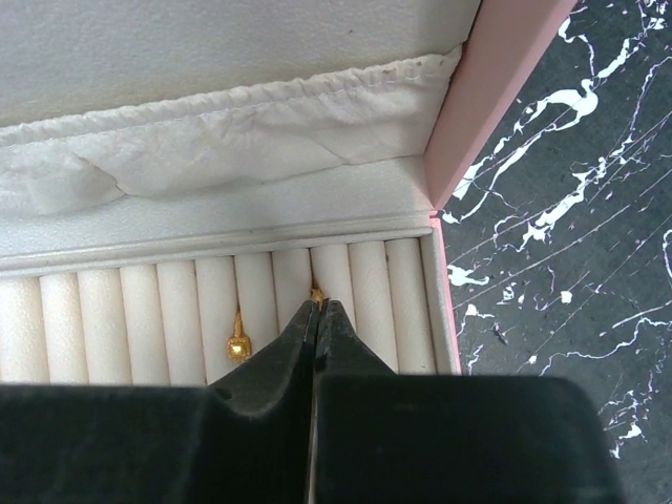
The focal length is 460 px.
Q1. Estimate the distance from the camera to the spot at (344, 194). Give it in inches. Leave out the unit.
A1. 5.8

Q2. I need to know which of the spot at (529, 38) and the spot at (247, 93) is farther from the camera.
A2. spot at (247, 93)

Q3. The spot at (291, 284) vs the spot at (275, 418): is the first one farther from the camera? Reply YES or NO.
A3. YES

